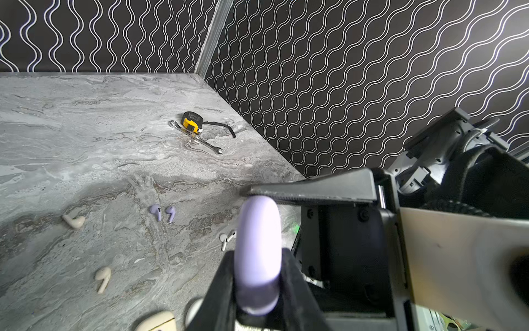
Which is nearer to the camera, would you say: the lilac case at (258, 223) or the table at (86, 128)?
The lilac case
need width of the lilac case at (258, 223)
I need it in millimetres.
20 millimetres
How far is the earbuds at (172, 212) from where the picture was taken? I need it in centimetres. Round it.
39 centimetres
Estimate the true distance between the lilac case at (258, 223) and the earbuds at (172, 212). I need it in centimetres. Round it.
36 centimetres
